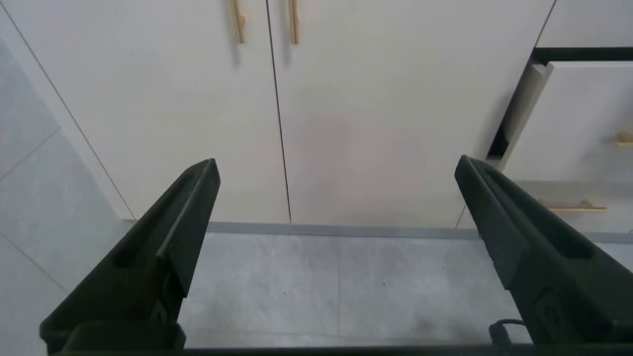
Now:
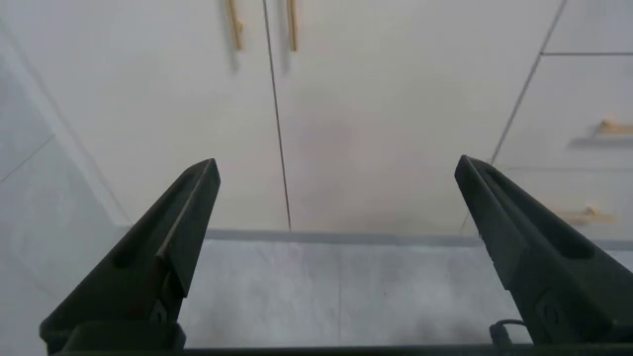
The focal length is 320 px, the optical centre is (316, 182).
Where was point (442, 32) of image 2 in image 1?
[439, 26]
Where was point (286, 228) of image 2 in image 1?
[286, 222]
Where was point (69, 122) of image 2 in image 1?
[74, 114]
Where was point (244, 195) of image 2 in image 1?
[246, 187]
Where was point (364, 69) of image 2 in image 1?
[363, 63]
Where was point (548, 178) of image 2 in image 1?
[544, 171]
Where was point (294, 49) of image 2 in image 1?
[295, 43]
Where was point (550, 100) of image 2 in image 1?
[545, 94]
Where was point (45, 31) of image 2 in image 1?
[52, 24]
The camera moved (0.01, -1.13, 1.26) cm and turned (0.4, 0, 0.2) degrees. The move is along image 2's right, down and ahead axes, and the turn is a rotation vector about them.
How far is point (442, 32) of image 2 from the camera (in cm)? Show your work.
Same point in image 1: (439, 26)
Lens distortion: small
Corrected for the turn = (439, 26) rotated by (-0.4, 0, -0.2) degrees = (438, 28)
Shift in x = 438 − 442 = -4 px, too small to triangulate
Estimated depth ≈ 45.9 cm
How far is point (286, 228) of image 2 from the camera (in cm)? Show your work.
Same point in image 1: (286, 222)
Lens distortion: small
Corrected for the turn = (286, 222) rotated by (-0.4, 0, -0.2) degrees = (286, 224)
Shift in y = 224 − 228 = -4 px, too small to triangulate
Estimated depth ≈ 79.4 cm
